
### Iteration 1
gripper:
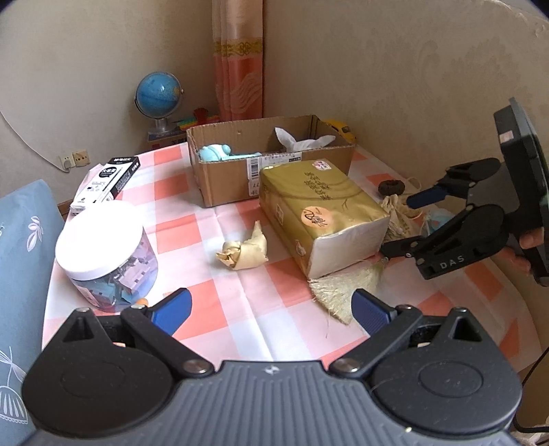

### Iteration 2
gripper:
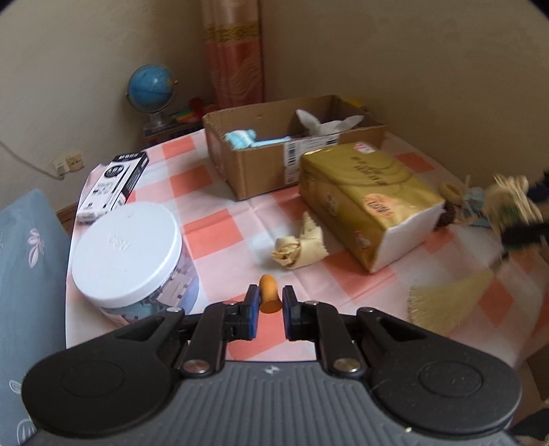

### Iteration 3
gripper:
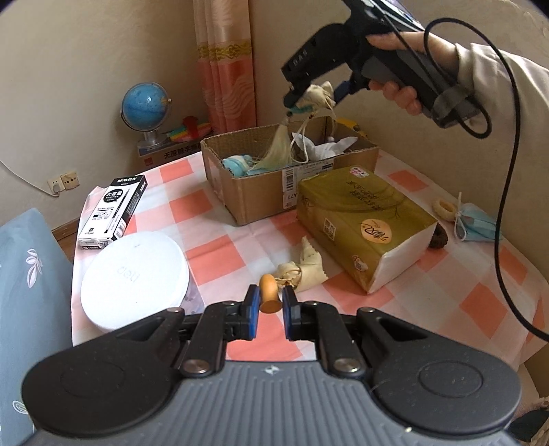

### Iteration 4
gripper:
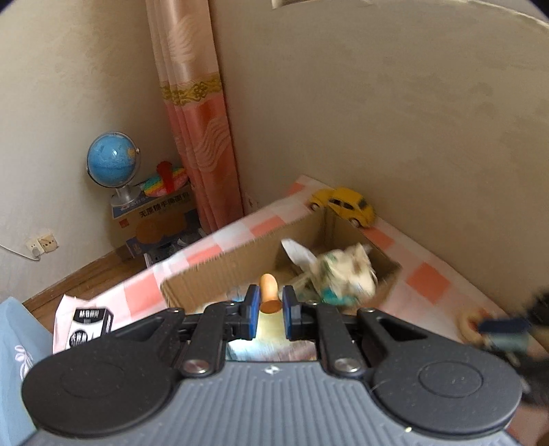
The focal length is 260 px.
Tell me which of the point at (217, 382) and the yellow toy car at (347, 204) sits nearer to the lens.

I'd say the point at (217, 382).

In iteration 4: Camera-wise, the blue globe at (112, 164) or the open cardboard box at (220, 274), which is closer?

The open cardboard box, it seems.

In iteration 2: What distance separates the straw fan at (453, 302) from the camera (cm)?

Maybe 20.0 centimetres.

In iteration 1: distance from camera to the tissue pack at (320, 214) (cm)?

It's roughly 24.3 centimetres from the lens.

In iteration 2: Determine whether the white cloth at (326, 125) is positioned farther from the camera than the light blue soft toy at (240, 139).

yes

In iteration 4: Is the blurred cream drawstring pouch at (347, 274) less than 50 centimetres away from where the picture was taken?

yes

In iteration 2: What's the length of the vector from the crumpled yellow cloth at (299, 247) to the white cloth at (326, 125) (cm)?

Approximately 24.7 centimetres.

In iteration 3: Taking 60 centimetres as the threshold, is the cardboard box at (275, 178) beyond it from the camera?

no

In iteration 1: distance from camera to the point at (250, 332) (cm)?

Approximately 21.8 centimetres.

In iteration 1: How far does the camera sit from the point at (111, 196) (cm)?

35.3 centimetres from the camera.

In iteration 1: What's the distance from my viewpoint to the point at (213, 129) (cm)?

The depth is 40.2 centimetres.

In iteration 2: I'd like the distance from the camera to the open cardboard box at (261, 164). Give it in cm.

It's 28.3 centimetres away.

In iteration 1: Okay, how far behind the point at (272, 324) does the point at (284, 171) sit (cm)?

by 7.7 centimetres

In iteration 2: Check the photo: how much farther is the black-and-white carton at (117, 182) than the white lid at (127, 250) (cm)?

That's about 15.7 centimetres.

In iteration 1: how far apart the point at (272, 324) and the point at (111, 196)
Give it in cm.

Approximately 32.2 centimetres.

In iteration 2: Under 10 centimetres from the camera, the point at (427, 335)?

yes

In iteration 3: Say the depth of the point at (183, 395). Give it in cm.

It's 4.8 centimetres away.

